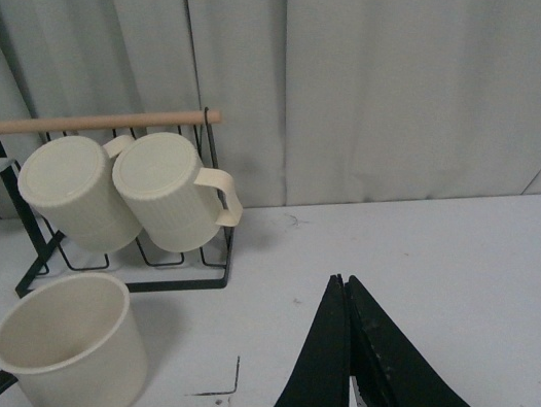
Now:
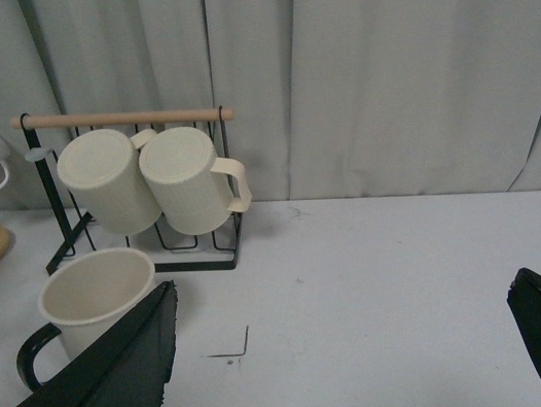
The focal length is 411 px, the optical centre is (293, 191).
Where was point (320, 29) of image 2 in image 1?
[318, 19]
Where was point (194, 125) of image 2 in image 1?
[179, 128]
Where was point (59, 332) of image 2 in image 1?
[16, 380]
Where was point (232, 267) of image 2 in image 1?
[223, 285]
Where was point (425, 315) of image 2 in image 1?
[438, 342]
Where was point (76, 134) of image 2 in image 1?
[46, 139]
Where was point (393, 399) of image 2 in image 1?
out of view
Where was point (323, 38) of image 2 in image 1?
[321, 29]
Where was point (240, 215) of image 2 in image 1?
[231, 228]
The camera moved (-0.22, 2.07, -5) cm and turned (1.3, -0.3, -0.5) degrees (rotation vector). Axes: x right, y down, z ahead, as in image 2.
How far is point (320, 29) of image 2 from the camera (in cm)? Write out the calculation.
Same point in image 1: (318, 19)
Lens distortion: small
Corrected for the turn = (318, 19) rotated by (-1.3, 0.3, 0.5) degrees = (321, 30)
Parallax in x = 321 - 320 = 1 px, too small to triangulate
Depth ~ 46.5 cm
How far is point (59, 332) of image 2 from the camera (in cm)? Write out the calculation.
Same point in image 1: (16, 380)
Lens distortion: small
Corrected for the turn = (16, 380) rotated by (-1.3, 0.3, 0.5) degrees = (14, 388)
Parallax in y = 388 - 332 = 56 px
Pixels from centre = 388 - 191 = 197 px
Depth = (focal length * move down - pixels from centre * move ahead) / parallax = (411 * 2.07 - 197 * (-5)) / 56 = (850.77 - (-985)) / 56 = 1835.77 / 56 = 32.8 cm
